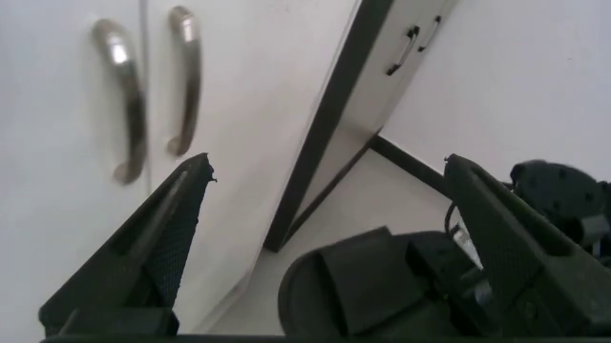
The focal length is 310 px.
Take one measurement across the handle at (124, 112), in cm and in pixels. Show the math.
Real span: about 9.5 cm
Edges: (111, 21), (135, 179)
Span in the image = sqrt((135 - 111)^2 + (179 - 21)^2) = 160 px
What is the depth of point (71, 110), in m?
0.157
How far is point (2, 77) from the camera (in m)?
0.127
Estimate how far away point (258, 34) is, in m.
0.283
